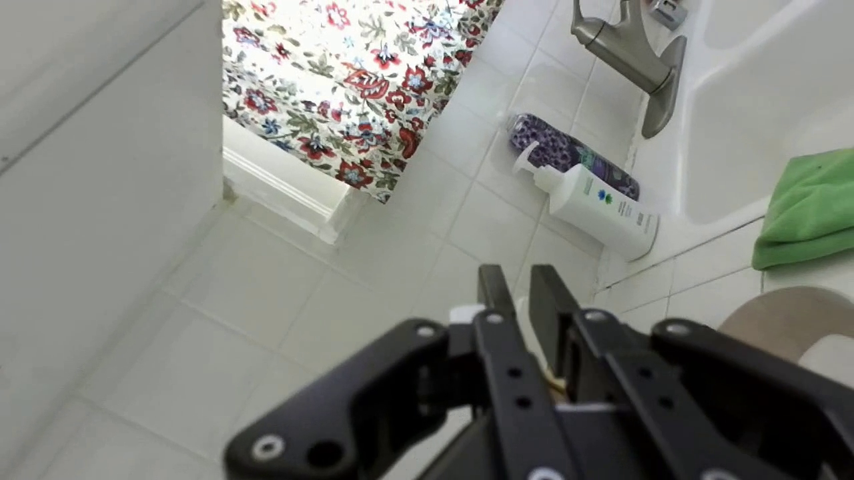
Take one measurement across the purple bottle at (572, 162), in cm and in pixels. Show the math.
True size: about 22.1 cm
Edges: (509, 126), (636, 199)
Size in pixels = sqrt((636 - 509)^2 + (199 - 126)^2) = 146 px
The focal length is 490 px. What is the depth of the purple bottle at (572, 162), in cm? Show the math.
Distance from the camera = focal length * true size / size in pixels = 490 * 22.1 / 146 = 74.2 cm
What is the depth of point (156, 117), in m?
0.315
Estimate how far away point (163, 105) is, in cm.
31.4
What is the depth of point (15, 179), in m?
0.225
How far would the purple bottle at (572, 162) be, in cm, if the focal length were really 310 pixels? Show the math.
Distance from the camera = focal length * true size / size in pixels = 310 * 22.1 / 146 = 46.9 cm
